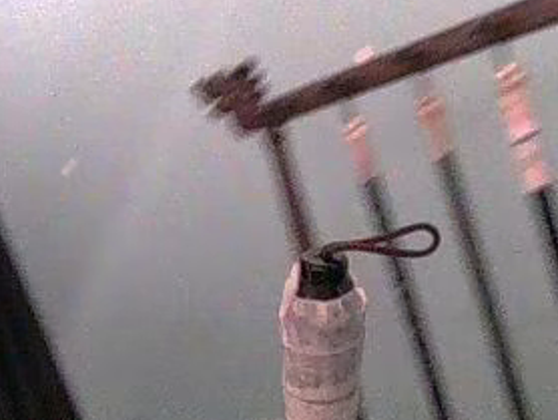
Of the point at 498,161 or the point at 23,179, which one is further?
the point at 23,179

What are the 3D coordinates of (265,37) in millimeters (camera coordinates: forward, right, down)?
(583, -10, -128)

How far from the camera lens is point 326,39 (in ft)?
1.776

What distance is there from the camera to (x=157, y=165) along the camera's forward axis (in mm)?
732

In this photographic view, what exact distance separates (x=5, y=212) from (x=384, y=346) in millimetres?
590

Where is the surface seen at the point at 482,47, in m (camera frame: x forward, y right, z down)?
(0.322, 0.083, -0.067)

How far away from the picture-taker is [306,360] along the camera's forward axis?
0.121 metres

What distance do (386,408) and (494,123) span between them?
24.9 centimetres

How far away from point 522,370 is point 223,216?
0.289 meters

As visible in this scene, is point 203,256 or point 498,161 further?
point 203,256

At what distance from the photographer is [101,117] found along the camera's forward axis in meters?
0.772

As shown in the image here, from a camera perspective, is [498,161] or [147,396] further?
[147,396]

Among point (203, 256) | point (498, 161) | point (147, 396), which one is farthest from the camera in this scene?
point (147, 396)

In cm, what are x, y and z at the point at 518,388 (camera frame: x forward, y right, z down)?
(35.3, 10.7, 8.0)

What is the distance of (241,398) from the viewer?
0.746 metres

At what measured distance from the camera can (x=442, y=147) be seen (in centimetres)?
34.4

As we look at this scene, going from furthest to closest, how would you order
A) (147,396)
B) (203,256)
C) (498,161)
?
(147,396) → (203,256) → (498,161)

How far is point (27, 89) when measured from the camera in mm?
863

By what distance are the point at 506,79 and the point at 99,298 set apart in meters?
0.658

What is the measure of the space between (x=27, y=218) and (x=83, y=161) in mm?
174

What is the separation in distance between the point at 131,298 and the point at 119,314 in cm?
4.2

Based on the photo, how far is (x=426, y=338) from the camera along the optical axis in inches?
15.03

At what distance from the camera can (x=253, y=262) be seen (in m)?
0.676
